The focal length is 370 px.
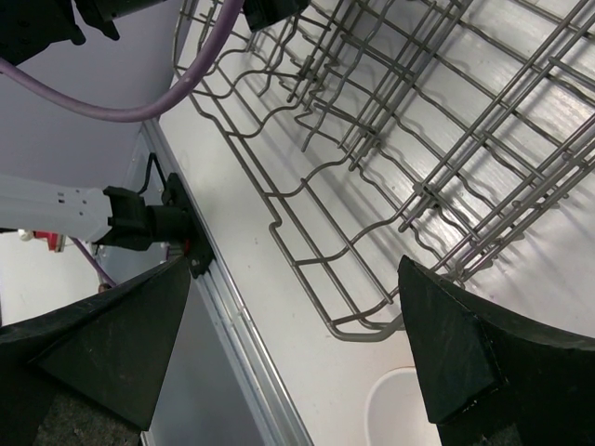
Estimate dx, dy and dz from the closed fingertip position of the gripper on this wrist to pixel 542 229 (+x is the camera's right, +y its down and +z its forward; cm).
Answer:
(17.1, -1.2, 10.2)

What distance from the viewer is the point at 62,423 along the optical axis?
0.246 ft

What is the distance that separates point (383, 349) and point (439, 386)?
26.4 centimetres

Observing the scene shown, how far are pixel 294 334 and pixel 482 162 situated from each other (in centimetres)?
29.1

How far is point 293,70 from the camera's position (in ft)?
1.42

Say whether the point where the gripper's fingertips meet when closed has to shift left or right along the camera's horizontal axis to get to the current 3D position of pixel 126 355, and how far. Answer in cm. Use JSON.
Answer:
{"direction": "left", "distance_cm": 4.3}

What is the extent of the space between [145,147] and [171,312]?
73.9 cm

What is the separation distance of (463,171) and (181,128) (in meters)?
0.53

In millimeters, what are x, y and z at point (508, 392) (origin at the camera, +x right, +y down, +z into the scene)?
(38, 32, 67)

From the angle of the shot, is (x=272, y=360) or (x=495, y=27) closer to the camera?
(x=495, y=27)

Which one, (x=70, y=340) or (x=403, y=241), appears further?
(x=403, y=241)

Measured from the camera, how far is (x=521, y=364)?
0.205 feet

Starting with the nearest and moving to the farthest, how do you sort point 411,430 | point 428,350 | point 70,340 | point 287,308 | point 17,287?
point 70,340
point 428,350
point 411,430
point 287,308
point 17,287

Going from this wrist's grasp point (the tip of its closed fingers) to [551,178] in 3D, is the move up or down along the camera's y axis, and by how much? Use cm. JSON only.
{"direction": "up", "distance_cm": 4.6}

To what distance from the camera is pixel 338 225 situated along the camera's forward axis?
38.9cm

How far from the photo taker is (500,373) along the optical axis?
0.07 meters

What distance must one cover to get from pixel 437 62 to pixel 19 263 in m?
2.01

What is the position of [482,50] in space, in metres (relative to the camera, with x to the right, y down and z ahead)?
(0.137, -0.131, 0.278)

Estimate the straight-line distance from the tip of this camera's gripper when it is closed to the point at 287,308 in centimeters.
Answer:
32.0

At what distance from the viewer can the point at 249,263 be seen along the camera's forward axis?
0.51 m

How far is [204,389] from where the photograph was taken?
616mm

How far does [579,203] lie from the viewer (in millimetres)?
235

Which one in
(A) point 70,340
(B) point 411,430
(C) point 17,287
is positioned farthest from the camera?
(C) point 17,287

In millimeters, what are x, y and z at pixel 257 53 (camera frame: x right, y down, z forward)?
(-62, -223, 484)

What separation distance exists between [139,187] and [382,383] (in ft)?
2.32

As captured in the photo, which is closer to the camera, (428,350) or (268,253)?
(428,350)

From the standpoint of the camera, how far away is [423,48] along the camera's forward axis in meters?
0.31
